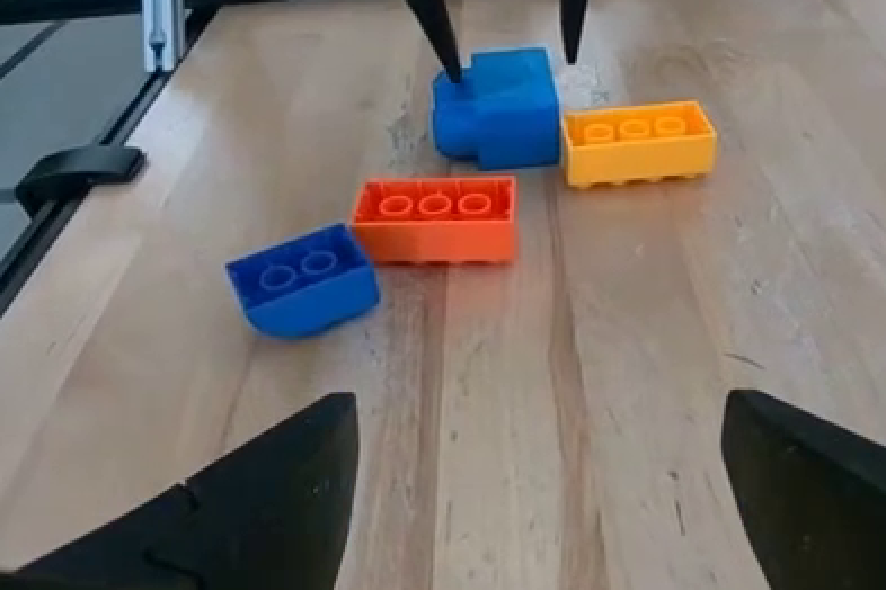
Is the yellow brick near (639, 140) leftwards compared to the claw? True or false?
false
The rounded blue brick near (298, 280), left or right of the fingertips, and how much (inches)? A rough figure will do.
left by 3
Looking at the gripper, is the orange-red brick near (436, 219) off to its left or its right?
left
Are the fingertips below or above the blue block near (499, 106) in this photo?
below
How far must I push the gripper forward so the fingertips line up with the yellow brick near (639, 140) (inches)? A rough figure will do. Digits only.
9
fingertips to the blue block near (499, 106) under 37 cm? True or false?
true
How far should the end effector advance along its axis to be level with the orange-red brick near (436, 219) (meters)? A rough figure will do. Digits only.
0.19
